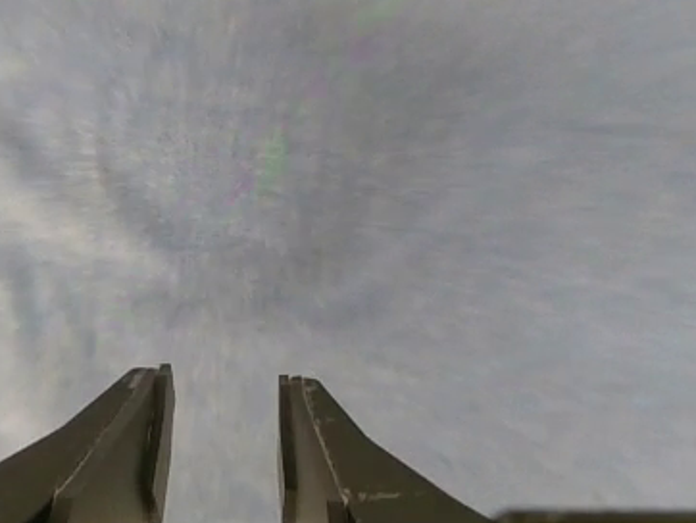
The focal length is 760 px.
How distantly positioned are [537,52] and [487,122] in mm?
24

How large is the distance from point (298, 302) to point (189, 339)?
40 millimetres

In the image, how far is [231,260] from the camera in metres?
0.249

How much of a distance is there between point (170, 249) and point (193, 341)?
0.035 m

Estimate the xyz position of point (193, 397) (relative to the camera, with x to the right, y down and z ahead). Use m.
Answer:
(-0.056, 0.049, 0.266)

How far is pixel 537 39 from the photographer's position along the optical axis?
0.239 metres

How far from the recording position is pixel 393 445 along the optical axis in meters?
0.290

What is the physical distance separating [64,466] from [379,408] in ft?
0.655

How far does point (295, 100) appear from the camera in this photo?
232 millimetres

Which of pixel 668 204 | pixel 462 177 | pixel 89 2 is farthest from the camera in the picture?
pixel 668 204

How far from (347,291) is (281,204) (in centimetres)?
3.9

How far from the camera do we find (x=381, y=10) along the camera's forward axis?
22.6 centimetres

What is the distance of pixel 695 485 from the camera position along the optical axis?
32.8cm

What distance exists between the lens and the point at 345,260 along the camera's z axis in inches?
10.08

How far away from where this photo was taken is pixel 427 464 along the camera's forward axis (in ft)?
0.973

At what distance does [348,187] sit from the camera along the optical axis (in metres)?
0.246

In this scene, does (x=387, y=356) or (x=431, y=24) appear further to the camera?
(x=387, y=356)

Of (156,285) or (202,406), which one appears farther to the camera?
(202,406)

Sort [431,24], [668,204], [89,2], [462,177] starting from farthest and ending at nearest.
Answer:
[668,204]
[462,177]
[431,24]
[89,2]

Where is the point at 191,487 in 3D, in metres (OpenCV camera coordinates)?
(-0.060, 0.087, 0.282)

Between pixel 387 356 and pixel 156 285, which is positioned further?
pixel 387 356

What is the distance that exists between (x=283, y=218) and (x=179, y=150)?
4.0cm

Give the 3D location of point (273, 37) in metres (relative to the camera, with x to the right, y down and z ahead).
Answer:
(-0.022, -0.065, 0.223)
